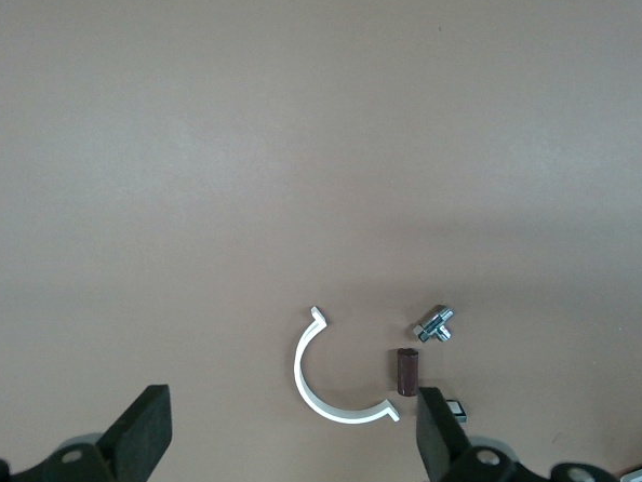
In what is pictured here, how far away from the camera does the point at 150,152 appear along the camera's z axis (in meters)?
0.563

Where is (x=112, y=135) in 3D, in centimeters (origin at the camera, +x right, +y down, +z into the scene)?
(-27.9, -14.1, 56.0)

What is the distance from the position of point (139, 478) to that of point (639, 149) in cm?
68.1

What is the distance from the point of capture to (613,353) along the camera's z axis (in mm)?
597

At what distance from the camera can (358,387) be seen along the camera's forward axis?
0.601 meters

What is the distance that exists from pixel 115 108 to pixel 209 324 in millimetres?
318

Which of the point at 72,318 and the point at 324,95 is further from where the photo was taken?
the point at 72,318

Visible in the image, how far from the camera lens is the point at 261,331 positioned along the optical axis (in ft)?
1.942

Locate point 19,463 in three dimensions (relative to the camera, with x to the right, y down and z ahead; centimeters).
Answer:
(-45.3, 33.4, 61.6)

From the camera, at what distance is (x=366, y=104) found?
1.825 ft

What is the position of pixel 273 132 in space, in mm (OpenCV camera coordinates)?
(-63, -144, 560)

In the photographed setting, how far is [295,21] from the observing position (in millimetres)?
544

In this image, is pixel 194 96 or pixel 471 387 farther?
pixel 471 387

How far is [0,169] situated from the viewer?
0.566 m

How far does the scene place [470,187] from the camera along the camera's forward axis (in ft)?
1.866

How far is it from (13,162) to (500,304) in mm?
699

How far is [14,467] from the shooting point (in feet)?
2.021

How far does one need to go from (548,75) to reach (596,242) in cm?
23.7

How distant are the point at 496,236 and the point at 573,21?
0.955 ft

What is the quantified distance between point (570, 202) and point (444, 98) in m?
0.224
